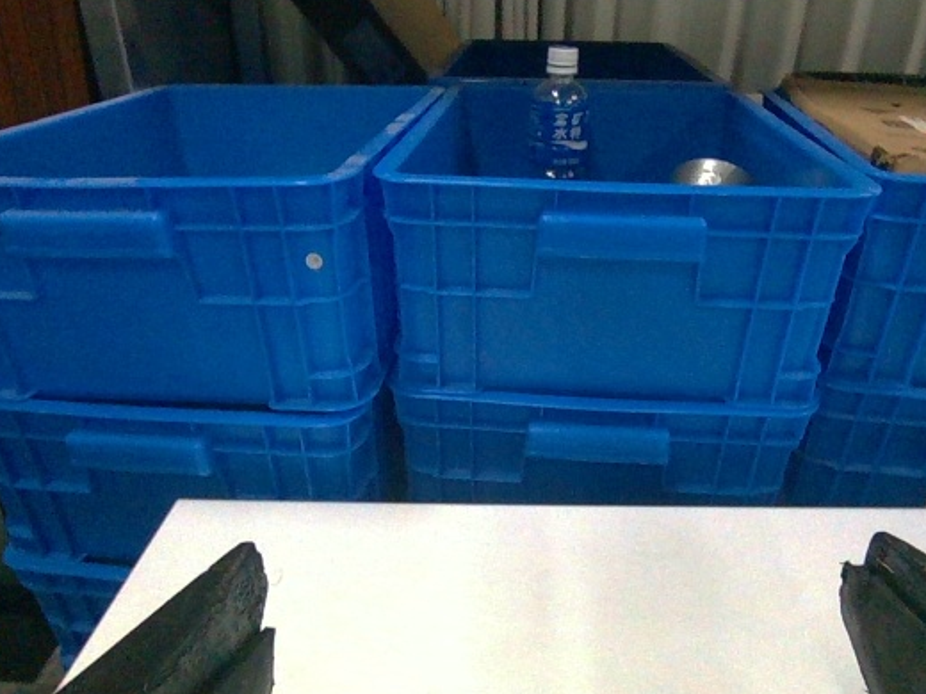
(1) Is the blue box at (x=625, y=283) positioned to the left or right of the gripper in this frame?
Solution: right
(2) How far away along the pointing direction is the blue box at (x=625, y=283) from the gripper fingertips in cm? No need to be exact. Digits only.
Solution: 36
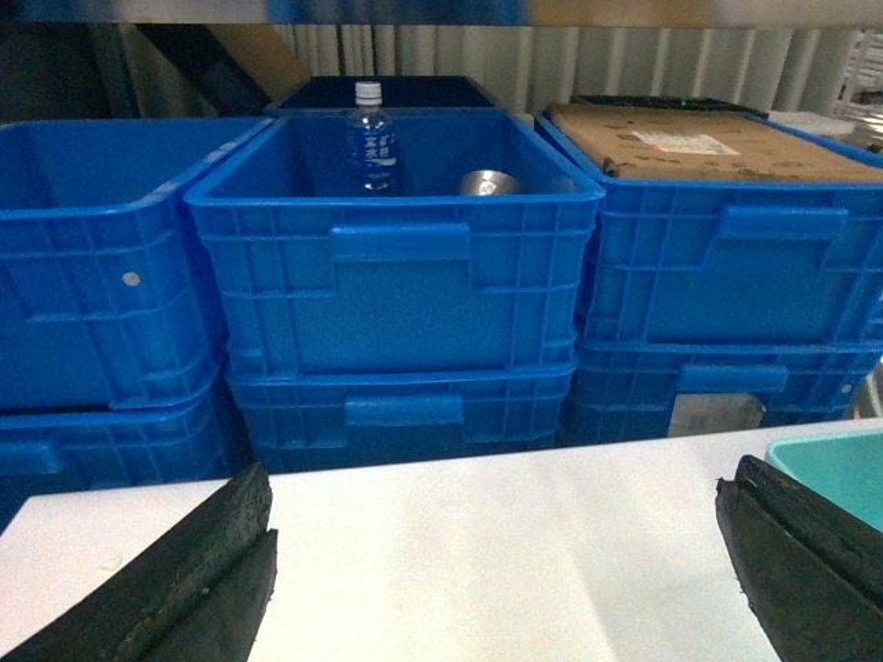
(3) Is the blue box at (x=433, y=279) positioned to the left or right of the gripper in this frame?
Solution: left
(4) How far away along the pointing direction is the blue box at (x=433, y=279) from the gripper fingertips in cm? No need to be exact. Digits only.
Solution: 33
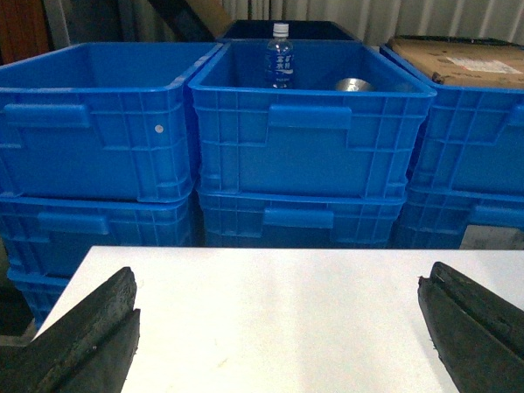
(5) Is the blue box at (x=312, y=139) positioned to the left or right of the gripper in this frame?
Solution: right
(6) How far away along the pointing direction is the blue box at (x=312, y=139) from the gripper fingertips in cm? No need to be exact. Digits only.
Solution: 36
